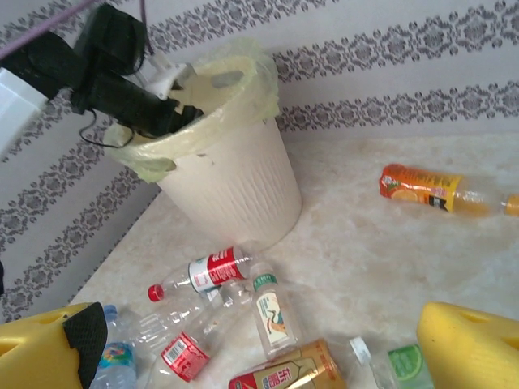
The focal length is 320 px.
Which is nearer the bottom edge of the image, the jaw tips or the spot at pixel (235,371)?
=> The spot at pixel (235,371)
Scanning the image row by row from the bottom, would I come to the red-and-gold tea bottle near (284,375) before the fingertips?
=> Yes
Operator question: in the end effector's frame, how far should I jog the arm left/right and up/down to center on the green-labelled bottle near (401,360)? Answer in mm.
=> right 159 / down 246
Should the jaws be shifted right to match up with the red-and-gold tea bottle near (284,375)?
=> Yes
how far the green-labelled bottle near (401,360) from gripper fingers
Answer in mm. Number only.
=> 339
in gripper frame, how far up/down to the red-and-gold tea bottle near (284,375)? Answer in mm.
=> down 289
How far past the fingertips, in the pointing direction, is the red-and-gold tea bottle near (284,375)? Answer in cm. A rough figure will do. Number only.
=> 18
